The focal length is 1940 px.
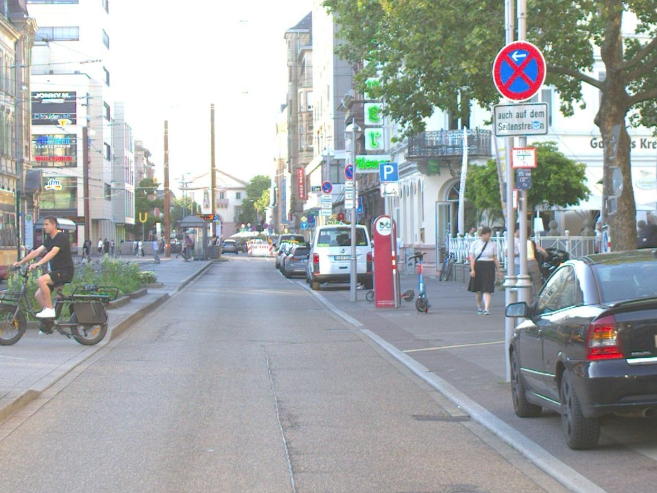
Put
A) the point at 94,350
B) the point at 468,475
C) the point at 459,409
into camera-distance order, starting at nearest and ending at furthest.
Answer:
the point at 468,475 < the point at 459,409 < the point at 94,350

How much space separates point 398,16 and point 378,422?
86.1 feet

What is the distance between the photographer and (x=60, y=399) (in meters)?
18.7

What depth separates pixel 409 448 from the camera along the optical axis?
1467cm

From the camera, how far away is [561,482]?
1278cm

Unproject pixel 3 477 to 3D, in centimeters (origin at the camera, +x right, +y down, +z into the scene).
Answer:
(-210, 148, 1244)

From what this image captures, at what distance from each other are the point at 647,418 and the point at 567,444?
4.05 ft

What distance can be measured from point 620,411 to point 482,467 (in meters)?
1.02

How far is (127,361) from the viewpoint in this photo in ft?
80.5

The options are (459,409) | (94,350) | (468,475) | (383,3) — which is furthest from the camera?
(383,3)

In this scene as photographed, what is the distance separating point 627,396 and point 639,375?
173 mm

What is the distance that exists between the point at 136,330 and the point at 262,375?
968cm

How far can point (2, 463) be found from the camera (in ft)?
43.4

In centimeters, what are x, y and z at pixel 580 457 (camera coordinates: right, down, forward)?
(182, 151, 1403)

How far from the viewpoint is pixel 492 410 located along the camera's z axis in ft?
58.5

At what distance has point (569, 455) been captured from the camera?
557 inches

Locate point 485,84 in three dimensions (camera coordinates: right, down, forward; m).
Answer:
(3.60, -3.72, 44.80)

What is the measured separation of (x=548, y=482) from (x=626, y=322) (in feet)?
4.43

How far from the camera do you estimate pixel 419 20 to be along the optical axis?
127 ft

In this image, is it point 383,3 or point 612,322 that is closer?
point 612,322

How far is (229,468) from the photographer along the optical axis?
1321 cm

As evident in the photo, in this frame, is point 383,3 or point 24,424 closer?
point 24,424
